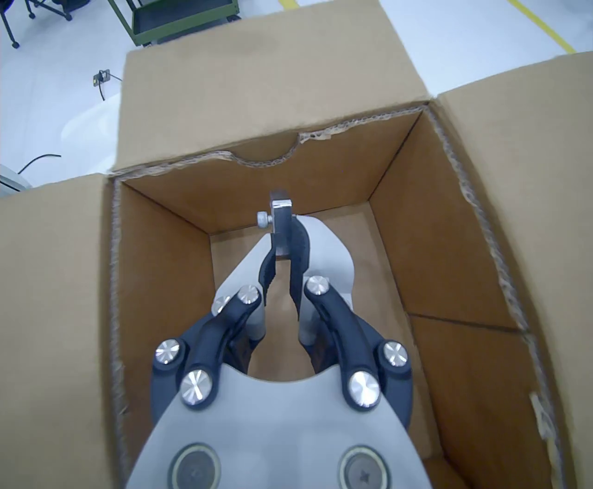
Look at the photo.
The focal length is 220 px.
Q1. Calculate the distance from the point at (x=77, y=143) to the box at (x=260, y=79).
1. 17.2 in
2. 11.6 in
3. 37.6 in
4. 25.4 in
A1. 1

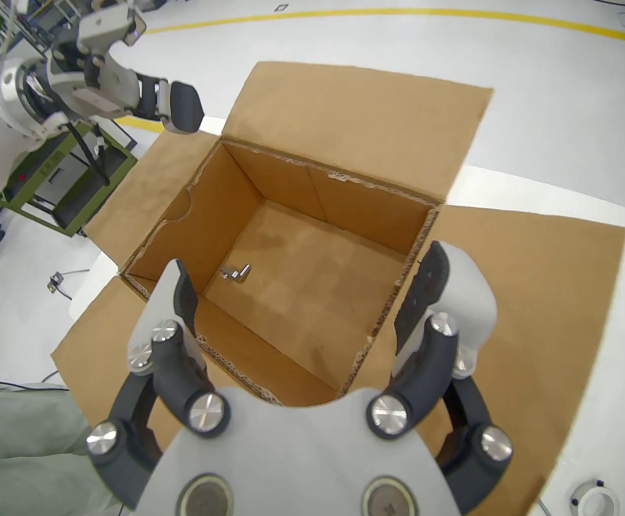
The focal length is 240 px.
Q2. Calculate the distance from the green cart at (x=59, y=176) to the point at (x=199, y=80).
1. 101.8 in
2. 69.4 in
3. 149.4 in
4. 47.3 in
A2. 4

